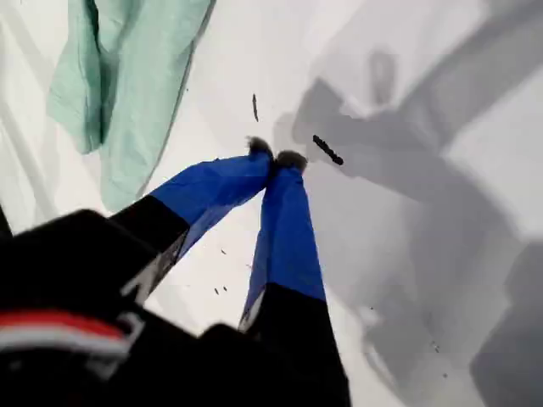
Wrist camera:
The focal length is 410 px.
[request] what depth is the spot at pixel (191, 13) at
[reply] 17.7 cm
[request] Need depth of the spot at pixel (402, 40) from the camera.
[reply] 12.6 cm
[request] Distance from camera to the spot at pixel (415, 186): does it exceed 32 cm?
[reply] No
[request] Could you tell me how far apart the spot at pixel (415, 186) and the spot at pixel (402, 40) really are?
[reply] 4.5 cm
